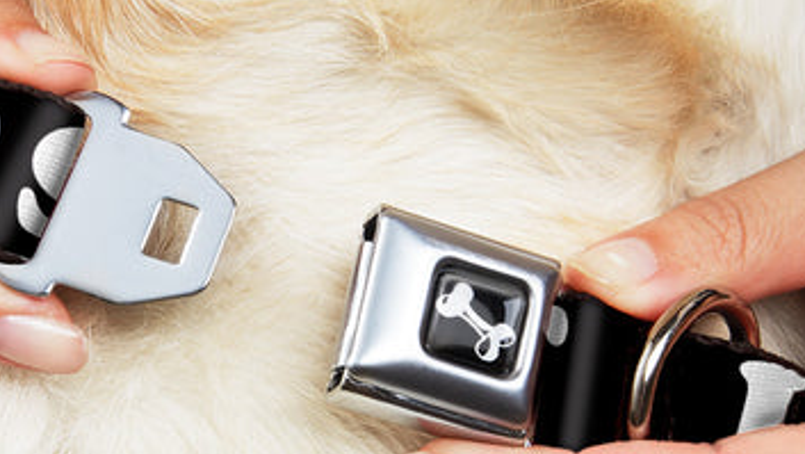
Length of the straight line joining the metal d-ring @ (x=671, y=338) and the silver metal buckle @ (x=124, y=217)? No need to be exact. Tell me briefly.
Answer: It comes to 8 cm.
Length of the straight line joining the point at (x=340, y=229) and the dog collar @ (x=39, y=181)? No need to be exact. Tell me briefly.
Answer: It comes to 5 cm.
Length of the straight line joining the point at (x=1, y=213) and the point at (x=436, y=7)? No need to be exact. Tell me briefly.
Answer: It comes to 8 cm.
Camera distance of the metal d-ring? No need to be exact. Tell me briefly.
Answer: Approximately 24 cm.
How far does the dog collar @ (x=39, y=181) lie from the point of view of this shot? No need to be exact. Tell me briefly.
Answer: Around 24 cm.
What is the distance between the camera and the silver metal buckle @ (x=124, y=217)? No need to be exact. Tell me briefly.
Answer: Approximately 24 cm.
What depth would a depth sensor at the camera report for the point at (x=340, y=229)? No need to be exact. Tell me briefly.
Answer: Roughly 26 cm.
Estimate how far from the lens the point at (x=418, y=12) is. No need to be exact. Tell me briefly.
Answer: Estimated at 26 cm.
